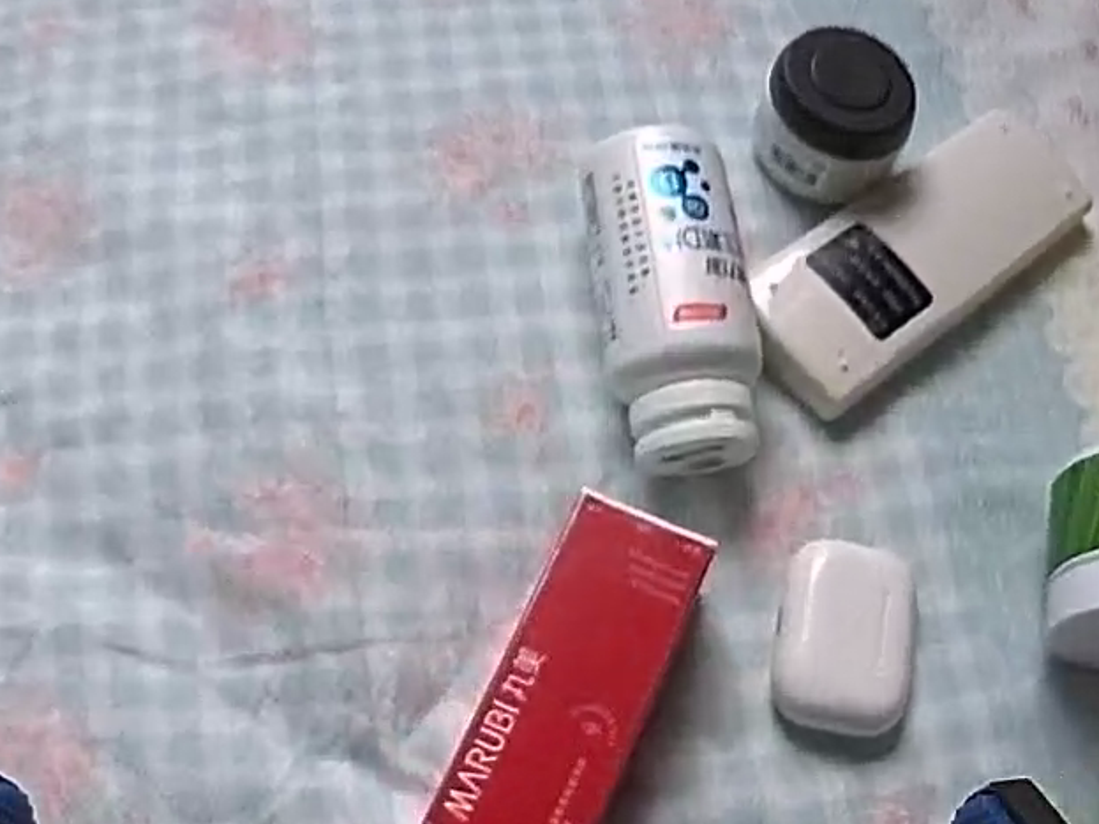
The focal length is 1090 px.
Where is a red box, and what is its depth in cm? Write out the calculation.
Pixel: (574, 692)
Opposite edges: (497, 659), (645, 726)
Apparent size = √((645 − 497)² + (726 − 659)²) = 162 px
True size ≈ 4.3 cm
Distance from the camera = focal length × true size ÷ apparent size = 1090 × 4.3 ÷ 162 = 28.9 cm
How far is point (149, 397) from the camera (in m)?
0.348
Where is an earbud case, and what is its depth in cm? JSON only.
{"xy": [840, 639], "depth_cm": 30.8}
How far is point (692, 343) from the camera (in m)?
0.314
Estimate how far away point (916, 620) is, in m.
0.326
